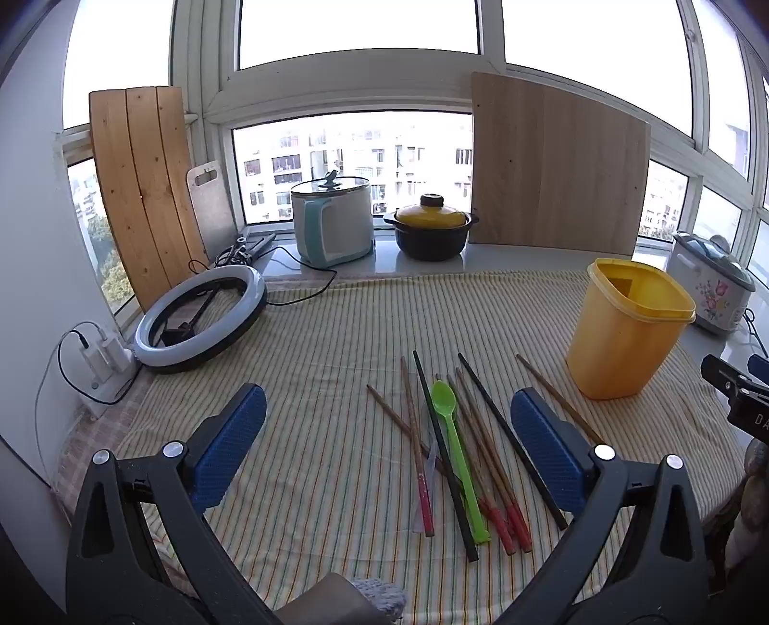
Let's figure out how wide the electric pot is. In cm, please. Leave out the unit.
15.9

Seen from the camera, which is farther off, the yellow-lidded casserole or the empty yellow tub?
yellow-lidded casserole

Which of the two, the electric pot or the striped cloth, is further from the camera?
electric pot

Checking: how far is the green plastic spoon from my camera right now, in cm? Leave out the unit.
24.4

